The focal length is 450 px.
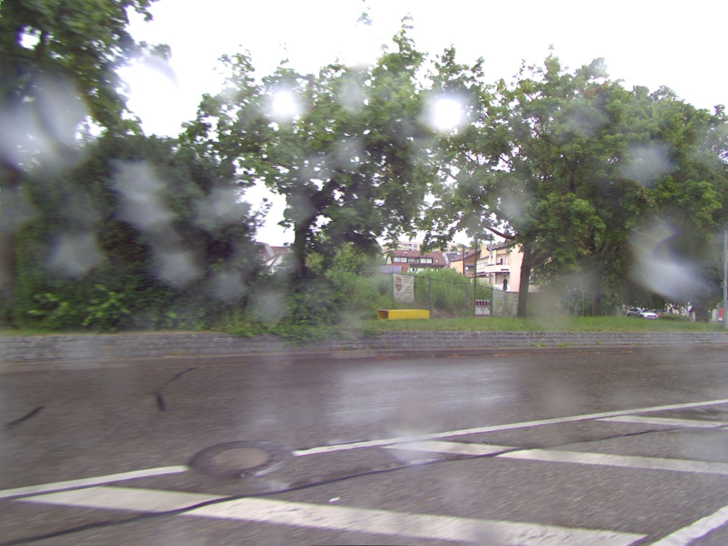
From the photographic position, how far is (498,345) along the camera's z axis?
9636mm

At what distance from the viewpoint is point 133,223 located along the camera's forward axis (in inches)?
308

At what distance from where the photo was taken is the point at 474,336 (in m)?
9.89

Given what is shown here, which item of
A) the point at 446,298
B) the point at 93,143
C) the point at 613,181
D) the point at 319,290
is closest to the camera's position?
the point at 93,143

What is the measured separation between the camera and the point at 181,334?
7.77 metres

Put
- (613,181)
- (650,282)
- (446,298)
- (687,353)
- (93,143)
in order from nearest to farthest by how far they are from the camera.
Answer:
1. (93,143)
2. (687,353)
3. (613,181)
4. (650,282)
5. (446,298)

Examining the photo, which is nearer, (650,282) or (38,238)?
(38,238)

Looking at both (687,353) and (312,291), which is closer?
(312,291)

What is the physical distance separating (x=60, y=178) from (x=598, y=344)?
38.0 ft

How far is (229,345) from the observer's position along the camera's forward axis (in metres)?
7.81

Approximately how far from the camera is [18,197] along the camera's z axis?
7483 mm

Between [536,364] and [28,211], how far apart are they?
9475mm

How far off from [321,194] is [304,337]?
9.14ft

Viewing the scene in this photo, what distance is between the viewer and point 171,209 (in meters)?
7.58

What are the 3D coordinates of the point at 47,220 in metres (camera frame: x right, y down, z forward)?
(-5.22, -0.83, 7.41)

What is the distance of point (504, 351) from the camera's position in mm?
9384

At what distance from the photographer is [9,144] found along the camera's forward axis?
342 inches

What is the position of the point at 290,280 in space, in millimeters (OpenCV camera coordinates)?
(-1590, 141, 9619)

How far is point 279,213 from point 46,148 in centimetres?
413

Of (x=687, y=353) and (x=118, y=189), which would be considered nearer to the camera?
(x=118, y=189)

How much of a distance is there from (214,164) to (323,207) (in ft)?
8.81

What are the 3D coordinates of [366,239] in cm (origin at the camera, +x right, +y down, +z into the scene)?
(6, -73, 1004)

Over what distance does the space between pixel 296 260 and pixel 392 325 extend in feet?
8.06
